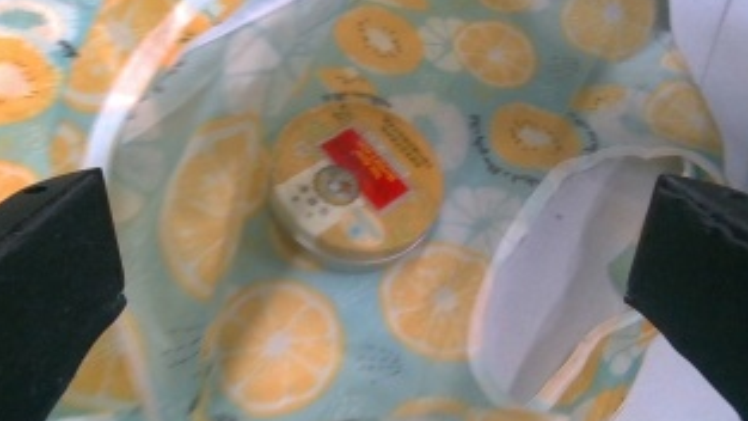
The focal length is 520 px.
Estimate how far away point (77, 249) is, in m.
0.07
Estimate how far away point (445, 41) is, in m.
0.28
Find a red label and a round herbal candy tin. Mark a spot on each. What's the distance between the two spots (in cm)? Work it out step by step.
Red label: pixel (347, 147), depth ~ 21.1 cm
Round herbal candy tin: pixel (354, 199), depth ~ 20.1 cm
Gap across the image ~ 2.2 cm
Depth gap = 21.1 - 20.1 = 1.0 cm
Distance = sqrt(gap across the image**2 + depth gap**2) = sqrt(2.2**2 + 1.0**2) = 2.4 cm
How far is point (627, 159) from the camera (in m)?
0.26
